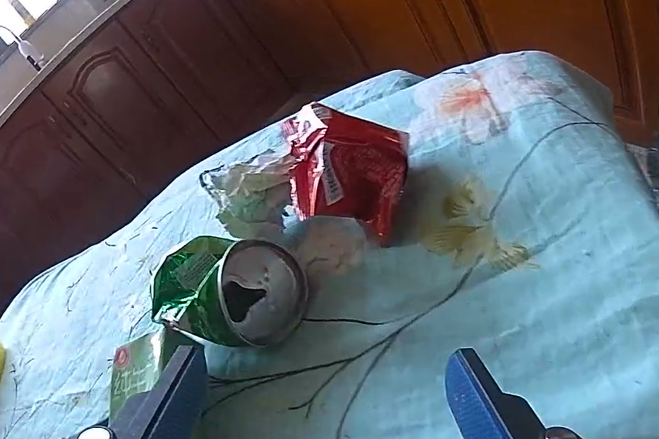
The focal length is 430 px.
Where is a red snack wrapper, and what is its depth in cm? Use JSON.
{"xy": [350, 164], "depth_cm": 21.6}
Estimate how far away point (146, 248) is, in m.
0.392
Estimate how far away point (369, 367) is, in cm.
17.7
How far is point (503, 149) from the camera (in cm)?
21.3
